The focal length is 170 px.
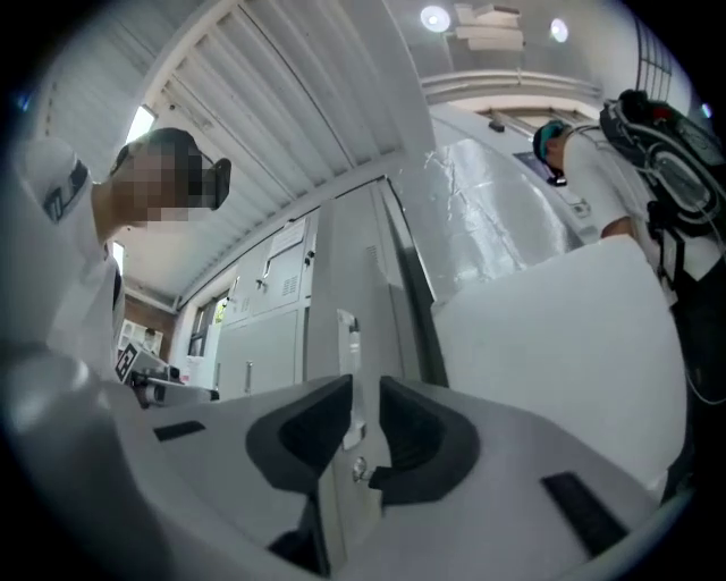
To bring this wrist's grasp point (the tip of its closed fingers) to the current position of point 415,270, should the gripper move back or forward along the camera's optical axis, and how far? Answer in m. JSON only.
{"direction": "forward", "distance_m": 0.300}

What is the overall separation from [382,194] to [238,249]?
2182 mm

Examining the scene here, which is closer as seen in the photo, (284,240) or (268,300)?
(268,300)

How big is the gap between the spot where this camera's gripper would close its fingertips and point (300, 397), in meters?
0.041

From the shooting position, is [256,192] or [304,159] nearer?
[304,159]

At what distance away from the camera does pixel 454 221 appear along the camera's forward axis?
1.375 ft

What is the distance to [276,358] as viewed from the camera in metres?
0.461

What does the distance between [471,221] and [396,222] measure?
0.214m

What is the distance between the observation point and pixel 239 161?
1184 millimetres

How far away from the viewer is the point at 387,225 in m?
0.490

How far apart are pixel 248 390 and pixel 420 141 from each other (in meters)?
1.826

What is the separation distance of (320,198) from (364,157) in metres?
0.577

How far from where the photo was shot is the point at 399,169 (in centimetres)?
62.0

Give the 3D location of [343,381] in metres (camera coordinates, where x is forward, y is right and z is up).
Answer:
(0.097, -0.014, -0.056)

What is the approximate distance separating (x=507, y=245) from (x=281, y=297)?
0.681 metres

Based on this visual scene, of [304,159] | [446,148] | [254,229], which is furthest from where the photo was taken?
[254,229]

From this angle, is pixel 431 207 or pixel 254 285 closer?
pixel 431 207

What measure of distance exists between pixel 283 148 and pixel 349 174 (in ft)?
2.196

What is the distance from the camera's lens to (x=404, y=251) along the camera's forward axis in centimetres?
44.5

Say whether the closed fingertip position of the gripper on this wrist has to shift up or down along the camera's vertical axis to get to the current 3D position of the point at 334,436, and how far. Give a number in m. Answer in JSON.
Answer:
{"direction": "down", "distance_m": 0.031}

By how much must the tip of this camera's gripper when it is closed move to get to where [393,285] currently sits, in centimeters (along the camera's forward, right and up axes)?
(29.1, 7.2, 6.4)

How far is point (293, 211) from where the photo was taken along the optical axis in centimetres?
160.5

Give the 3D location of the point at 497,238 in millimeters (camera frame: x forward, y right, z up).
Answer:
(351, 324, 126)

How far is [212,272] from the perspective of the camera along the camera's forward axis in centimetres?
221.0

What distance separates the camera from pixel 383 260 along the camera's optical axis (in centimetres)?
44.2

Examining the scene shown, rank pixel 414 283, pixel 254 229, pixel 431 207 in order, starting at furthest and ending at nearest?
pixel 254 229, pixel 431 207, pixel 414 283

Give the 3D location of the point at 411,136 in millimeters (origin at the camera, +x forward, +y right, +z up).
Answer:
(1044, 355, 1190)
